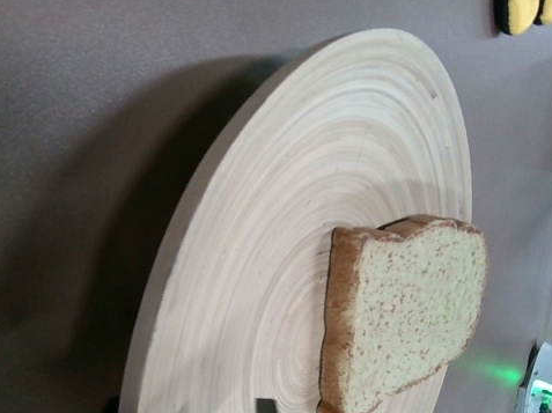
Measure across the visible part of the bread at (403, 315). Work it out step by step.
Physical size ≈ 11.0 cm
Edge pixels: (398, 392), (411, 218)
Apparent size = sqrt((411 - 398)^2 + (392 - 218)^2) = 174 px
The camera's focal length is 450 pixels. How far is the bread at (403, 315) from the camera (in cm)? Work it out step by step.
Distance from the camera = focal length * physical size / apparent size = 450 * 11.0 / 174 = 28.4 cm
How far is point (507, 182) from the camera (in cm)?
55.3
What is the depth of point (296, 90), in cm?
14.8
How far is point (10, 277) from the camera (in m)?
0.14
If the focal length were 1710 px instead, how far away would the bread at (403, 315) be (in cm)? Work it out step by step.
Distance from the camera = focal length * physical size / apparent size = 1710 * 11.0 / 174 = 108.1 cm
